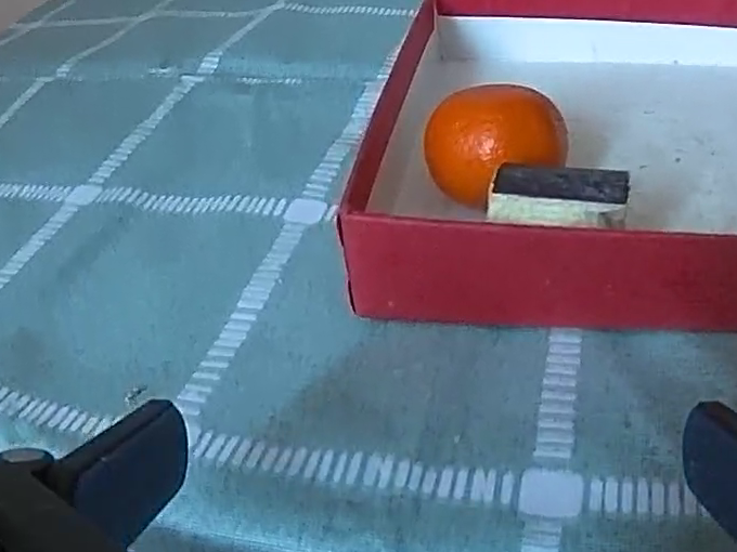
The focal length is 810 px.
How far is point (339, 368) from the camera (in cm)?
20.1
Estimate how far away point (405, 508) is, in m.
0.16
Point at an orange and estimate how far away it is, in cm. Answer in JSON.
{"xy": [496, 141], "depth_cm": 23.1}
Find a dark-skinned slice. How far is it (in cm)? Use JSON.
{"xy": [558, 195], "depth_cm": 19.9}
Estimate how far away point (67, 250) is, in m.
0.25
